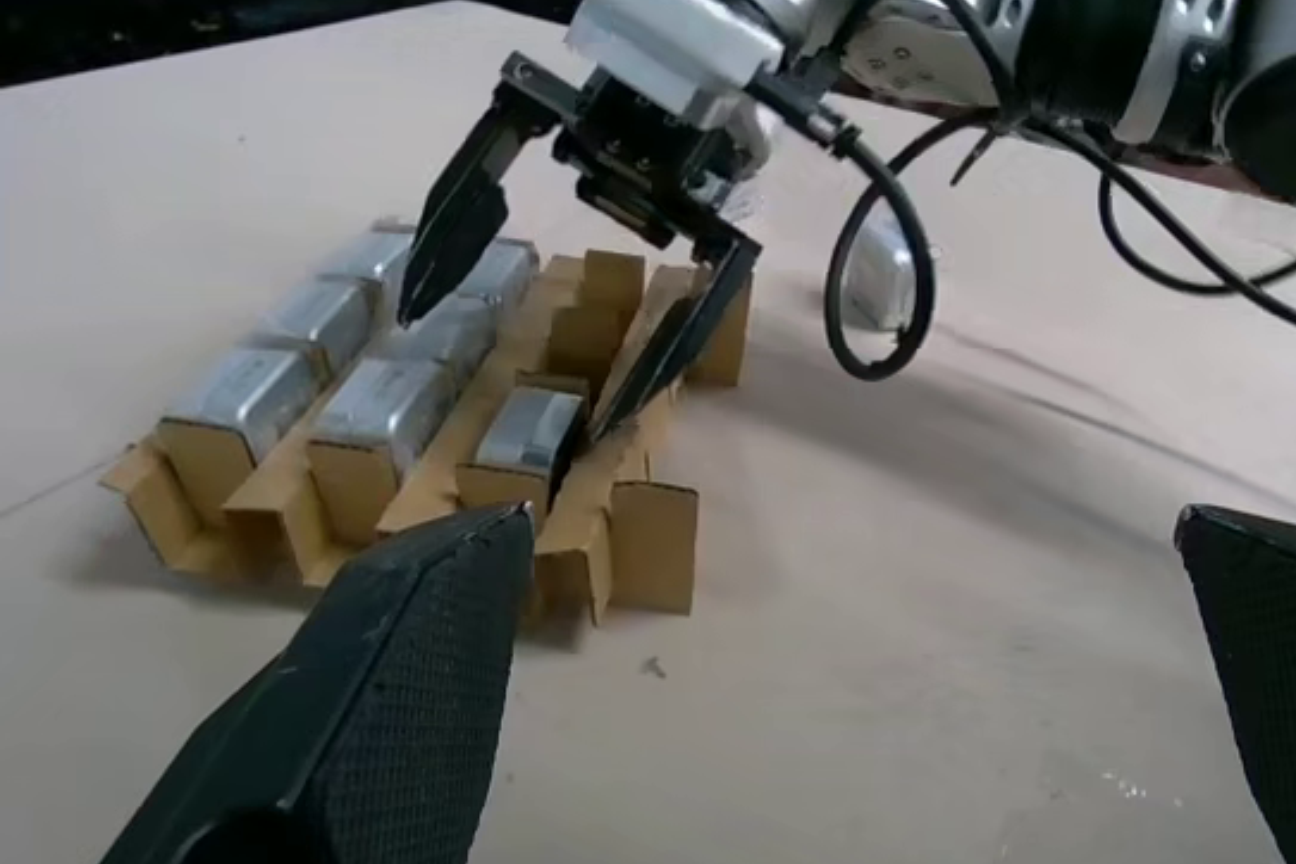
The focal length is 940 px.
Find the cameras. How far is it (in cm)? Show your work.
Location: (371, 380)
Endpoints: (325, 507), (416, 359)
Apparent size = √((416 - 325)² + (507 - 359)²) = 174 px
Physical size ≈ 5.3 cm
Depth = focal length × physical size / apparent size = 940 × 5.3 / 174 = 28.6 cm
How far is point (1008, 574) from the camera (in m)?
0.318
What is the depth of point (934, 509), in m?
0.342
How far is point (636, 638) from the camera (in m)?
0.277
